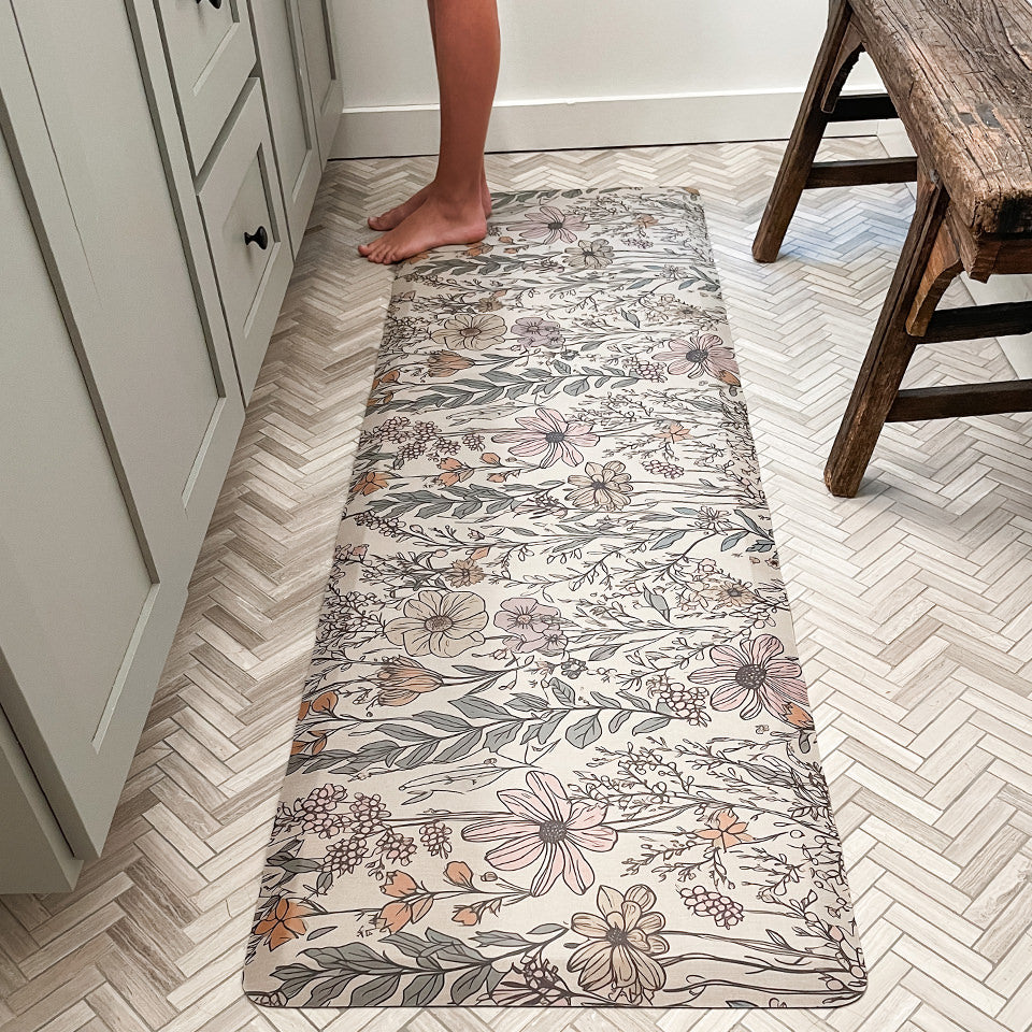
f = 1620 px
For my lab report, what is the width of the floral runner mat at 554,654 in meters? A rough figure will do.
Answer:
0.6
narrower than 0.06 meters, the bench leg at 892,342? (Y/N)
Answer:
Y
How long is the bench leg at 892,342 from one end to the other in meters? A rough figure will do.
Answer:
0.4
